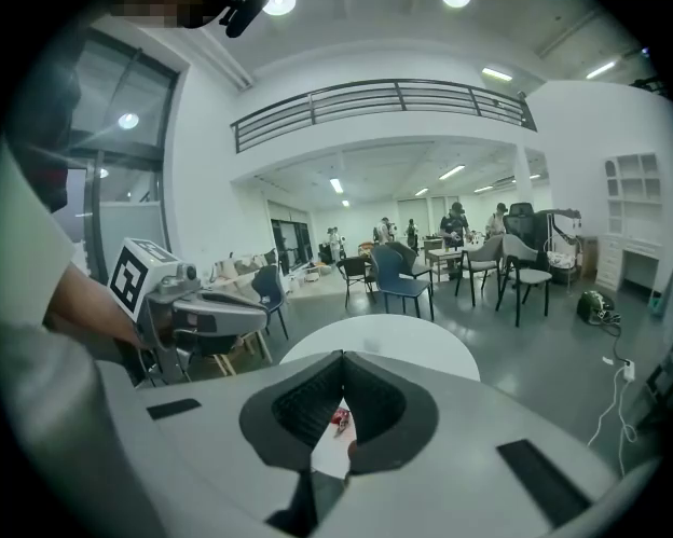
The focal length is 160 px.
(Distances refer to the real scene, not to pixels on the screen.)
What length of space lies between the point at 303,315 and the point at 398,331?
1975mm

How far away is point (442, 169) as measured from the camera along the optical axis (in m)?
3.783

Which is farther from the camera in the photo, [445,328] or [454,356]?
[445,328]

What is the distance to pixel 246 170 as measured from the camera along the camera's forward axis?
7.835 feet

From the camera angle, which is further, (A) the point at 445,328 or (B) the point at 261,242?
(B) the point at 261,242

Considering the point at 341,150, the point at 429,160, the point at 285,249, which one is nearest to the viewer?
the point at 341,150

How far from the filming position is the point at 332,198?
17.573ft

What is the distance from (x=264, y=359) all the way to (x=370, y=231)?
16.772 feet

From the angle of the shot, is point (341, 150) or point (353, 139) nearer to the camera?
point (353, 139)

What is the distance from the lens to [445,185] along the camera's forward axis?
481.2 cm

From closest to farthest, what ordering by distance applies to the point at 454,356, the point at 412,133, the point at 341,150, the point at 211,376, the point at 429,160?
the point at 454,356
the point at 211,376
the point at 412,133
the point at 341,150
the point at 429,160

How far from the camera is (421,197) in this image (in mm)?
5099

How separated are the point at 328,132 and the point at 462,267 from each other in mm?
2762

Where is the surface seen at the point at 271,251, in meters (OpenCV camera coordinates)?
(-1.047, -0.275, 2.501)

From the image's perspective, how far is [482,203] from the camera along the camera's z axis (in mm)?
4636

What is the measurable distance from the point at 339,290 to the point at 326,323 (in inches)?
46.85

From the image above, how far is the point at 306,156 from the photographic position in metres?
2.368

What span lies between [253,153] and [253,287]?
7.622ft

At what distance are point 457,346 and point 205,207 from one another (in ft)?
10.018

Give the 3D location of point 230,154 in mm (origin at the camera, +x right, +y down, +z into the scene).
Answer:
(-2050, -2170, 2411)

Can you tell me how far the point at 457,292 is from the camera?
1821 mm

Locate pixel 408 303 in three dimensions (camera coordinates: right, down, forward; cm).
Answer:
(94.6, 46.0, 200.4)

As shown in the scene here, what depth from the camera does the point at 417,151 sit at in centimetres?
283.4
